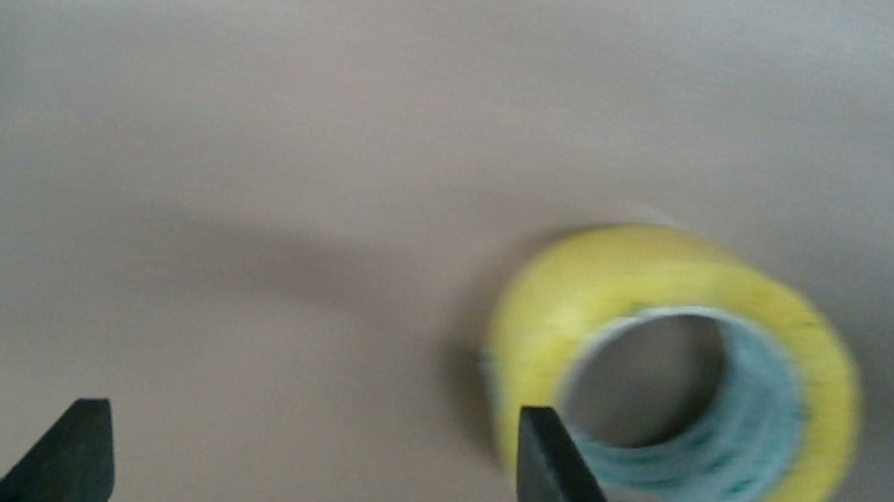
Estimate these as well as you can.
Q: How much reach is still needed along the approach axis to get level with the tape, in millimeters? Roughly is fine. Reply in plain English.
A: Counting only the direction the gripper points, the tape is ahead of the jaw tips by 66 mm.
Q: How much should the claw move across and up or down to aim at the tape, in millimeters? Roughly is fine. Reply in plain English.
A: To center the tape on the tool axis, the gripper moves 148 mm to the right and 38 mm down.
